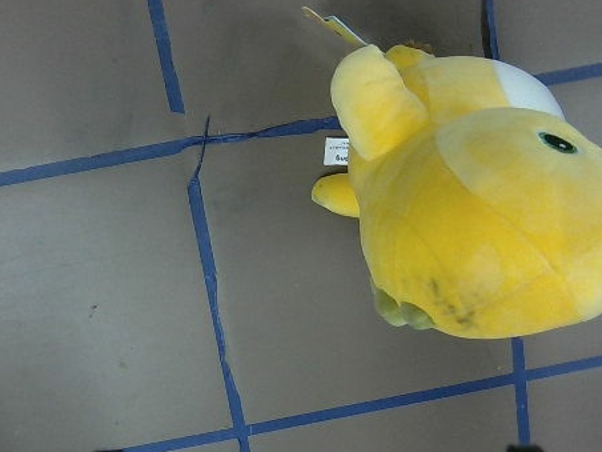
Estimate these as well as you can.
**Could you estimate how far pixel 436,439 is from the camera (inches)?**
20.7 in

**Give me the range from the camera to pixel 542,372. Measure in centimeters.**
52.6 cm

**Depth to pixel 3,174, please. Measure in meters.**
0.439 m

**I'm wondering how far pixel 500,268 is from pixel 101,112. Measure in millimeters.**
303 mm

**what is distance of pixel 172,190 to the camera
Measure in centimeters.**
45.7 cm

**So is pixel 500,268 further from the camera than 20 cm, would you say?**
yes

